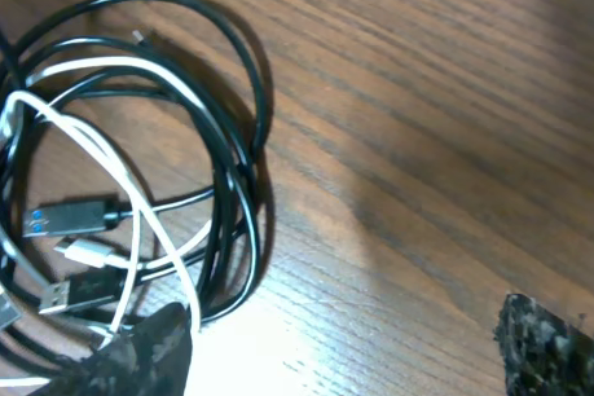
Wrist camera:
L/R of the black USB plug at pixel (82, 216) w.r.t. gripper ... Left.
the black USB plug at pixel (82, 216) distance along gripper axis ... 8.7cm.
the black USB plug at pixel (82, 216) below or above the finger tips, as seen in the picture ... Above.
